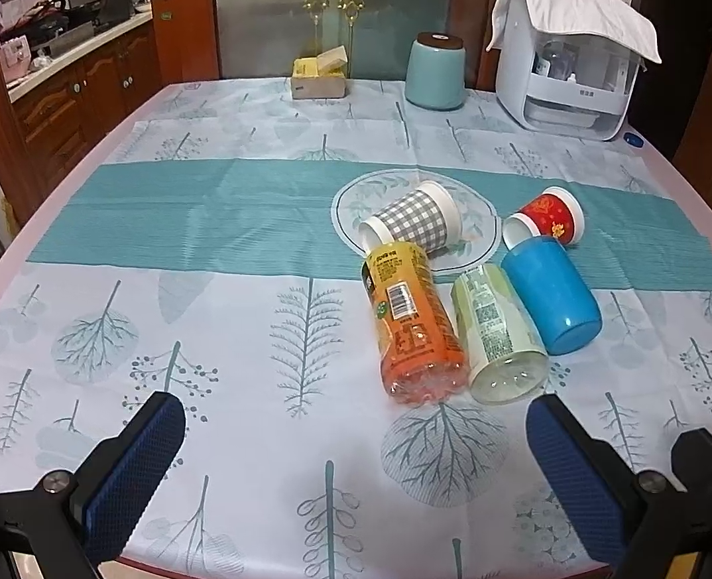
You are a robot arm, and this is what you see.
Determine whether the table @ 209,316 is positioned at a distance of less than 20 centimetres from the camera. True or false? false
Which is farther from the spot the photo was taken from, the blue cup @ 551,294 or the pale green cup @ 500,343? the blue cup
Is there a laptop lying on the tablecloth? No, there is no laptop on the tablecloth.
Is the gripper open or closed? It is open.
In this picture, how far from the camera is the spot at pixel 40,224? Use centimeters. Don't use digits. forty-nine centimetres
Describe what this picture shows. A gripper's two dark fingers reach over a table with a plant-patterned cloth, where bottles and cups lie in a group and a few household items stand at the back.
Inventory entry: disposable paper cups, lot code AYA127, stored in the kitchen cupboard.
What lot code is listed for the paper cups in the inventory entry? AYA127
